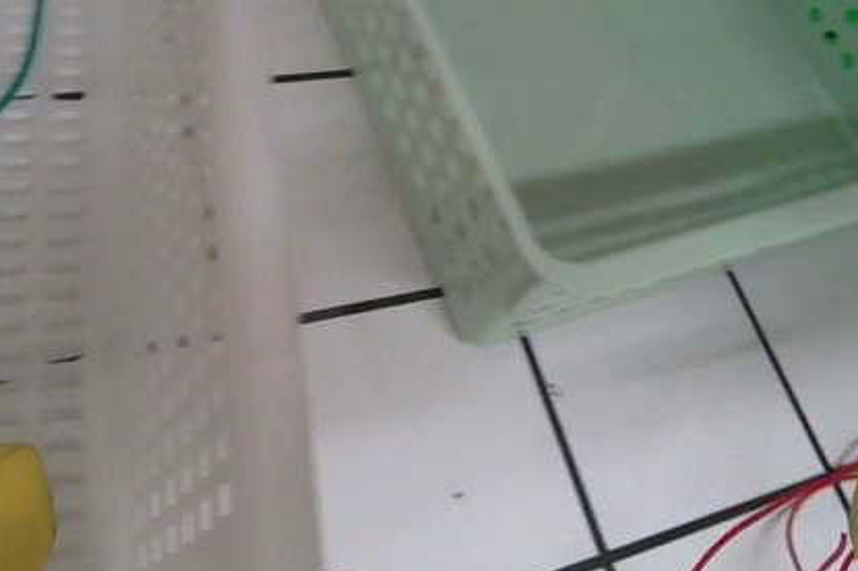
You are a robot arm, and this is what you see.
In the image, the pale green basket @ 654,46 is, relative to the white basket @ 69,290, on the right.
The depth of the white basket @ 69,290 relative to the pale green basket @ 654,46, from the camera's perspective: closer.
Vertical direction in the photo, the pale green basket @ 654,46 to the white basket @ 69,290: down.
